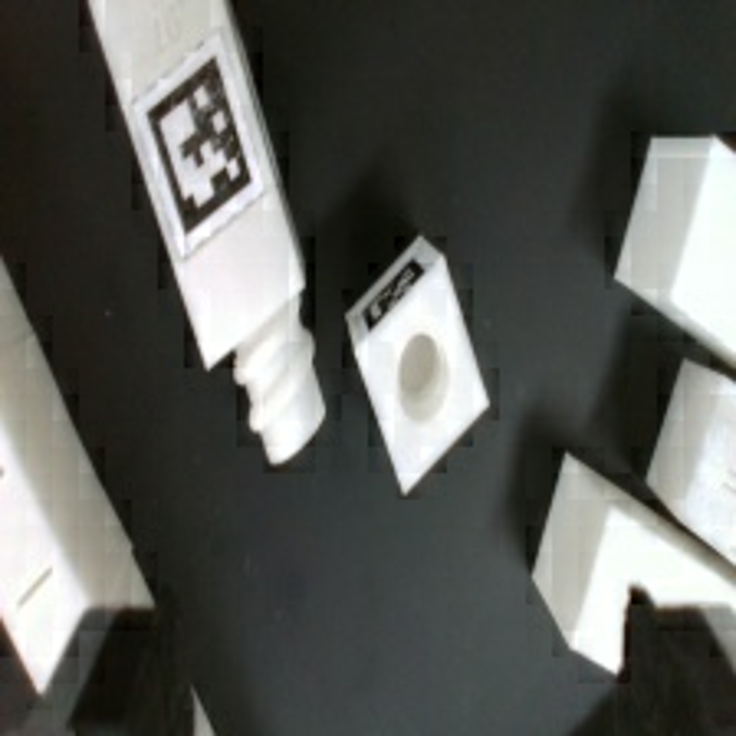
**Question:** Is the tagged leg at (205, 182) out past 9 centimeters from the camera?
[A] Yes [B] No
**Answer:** A

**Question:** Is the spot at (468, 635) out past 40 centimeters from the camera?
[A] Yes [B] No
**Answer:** B

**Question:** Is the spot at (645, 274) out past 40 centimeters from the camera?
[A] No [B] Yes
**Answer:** A

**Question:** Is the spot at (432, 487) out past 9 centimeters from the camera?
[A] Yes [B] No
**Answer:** A

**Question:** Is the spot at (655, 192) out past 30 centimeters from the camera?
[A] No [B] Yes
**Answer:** A

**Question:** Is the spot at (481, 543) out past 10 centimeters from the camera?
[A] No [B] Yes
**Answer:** B

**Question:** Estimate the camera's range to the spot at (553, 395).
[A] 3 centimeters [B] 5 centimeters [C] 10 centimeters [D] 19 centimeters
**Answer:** D

